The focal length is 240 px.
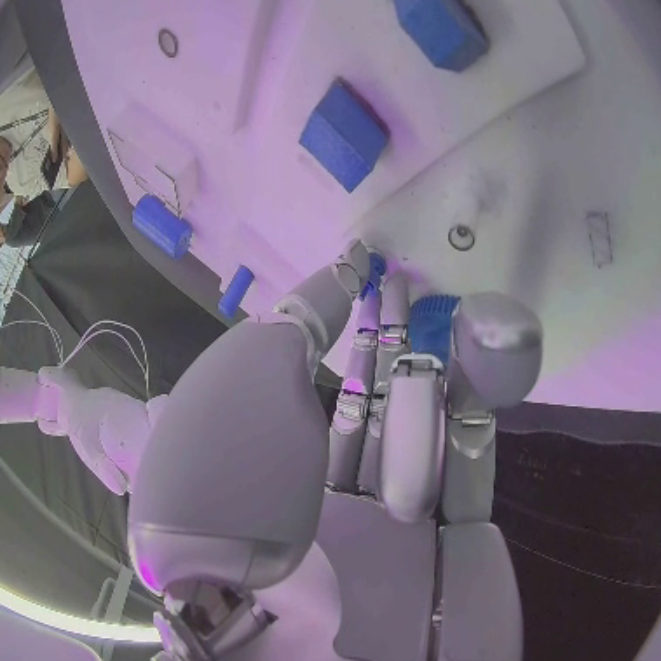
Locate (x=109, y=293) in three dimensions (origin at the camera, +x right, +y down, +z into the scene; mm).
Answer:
(-1116, -177, 876)

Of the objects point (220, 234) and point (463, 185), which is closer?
point (463, 185)

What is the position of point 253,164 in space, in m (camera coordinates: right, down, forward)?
(-0.039, -0.071, 0.112)

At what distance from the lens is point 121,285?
2.968 ft

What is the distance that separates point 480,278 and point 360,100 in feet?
0.24

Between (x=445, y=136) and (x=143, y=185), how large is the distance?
0.23 metres

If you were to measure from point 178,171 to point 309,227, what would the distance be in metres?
0.09

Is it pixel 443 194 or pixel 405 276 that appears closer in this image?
pixel 443 194

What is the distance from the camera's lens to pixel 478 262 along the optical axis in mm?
88

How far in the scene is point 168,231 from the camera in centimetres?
20.0

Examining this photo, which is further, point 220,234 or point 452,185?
point 220,234

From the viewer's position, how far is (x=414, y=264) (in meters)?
0.11

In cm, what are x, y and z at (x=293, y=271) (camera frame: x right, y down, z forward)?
(-2.6, -3.5, 17.0)

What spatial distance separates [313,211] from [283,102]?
0.05 m

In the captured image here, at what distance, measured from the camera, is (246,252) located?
0.19 meters

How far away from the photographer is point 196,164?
133 mm

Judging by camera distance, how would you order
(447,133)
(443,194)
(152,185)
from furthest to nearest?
1. (152,185)
2. (443,194)
3. (447,133)

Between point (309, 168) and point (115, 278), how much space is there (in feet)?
4.39

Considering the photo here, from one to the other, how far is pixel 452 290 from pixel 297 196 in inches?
3.31

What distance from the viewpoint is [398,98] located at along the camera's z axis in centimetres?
5.6

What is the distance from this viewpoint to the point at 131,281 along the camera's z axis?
0.91 m

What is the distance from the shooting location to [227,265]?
9.26 inches

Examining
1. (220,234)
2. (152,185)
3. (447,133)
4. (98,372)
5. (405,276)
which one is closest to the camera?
(447,133)
